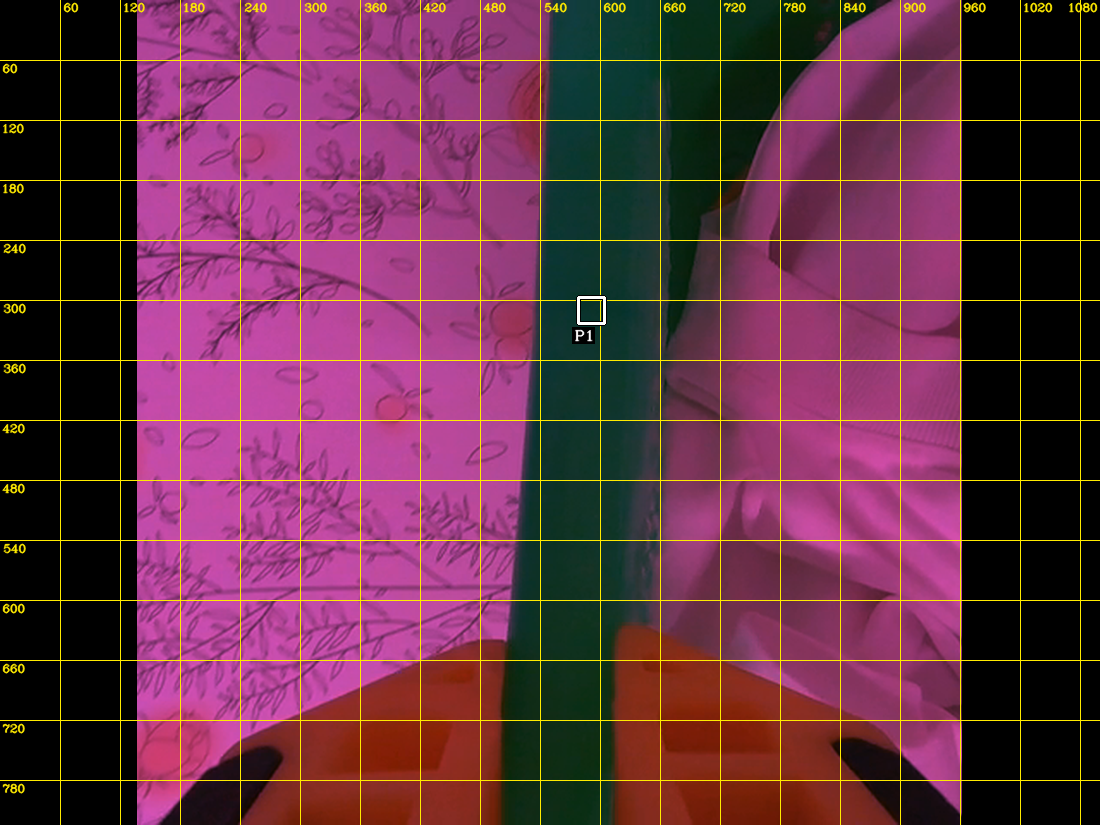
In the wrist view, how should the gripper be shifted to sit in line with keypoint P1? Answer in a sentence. Depth aside, aligning with keypoint P1 needs a move of 0.6 cm right and 4.5 cm up.
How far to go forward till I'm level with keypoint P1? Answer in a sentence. The remaining forward travel before the fingers are even with keypoint P1 is 2.3 cm.
